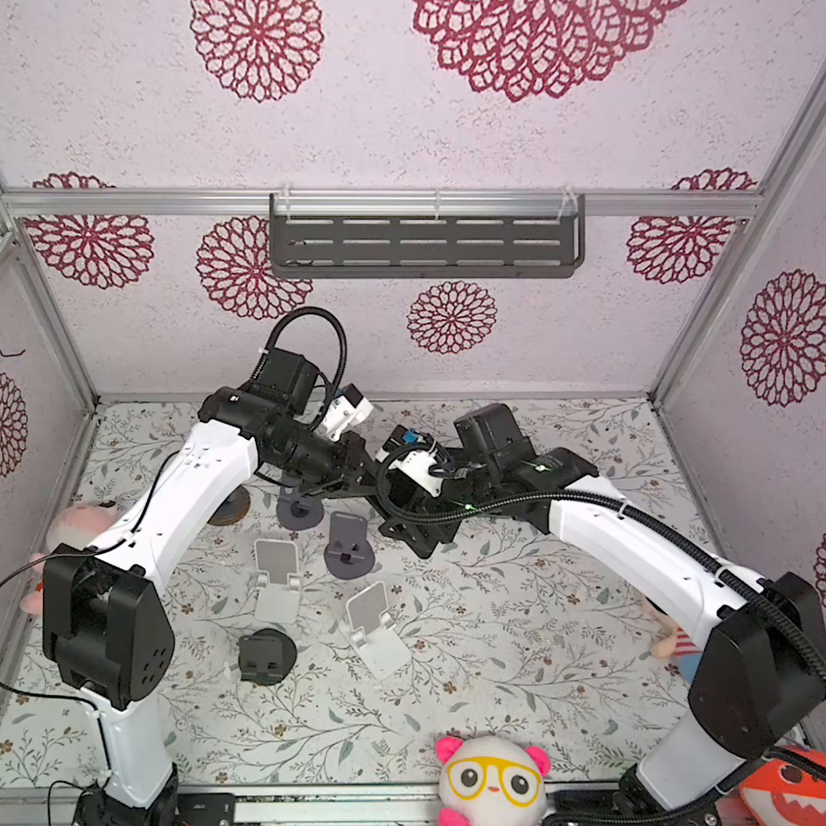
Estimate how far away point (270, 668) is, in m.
0.850
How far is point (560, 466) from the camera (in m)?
0.617
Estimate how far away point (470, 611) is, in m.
0.944
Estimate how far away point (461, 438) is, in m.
0.702
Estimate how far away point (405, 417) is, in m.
1.215
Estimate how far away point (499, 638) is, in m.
0.918
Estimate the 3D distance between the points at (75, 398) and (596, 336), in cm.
105.3
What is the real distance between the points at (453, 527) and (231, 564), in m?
0.418
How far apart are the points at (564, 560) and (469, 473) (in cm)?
38.6
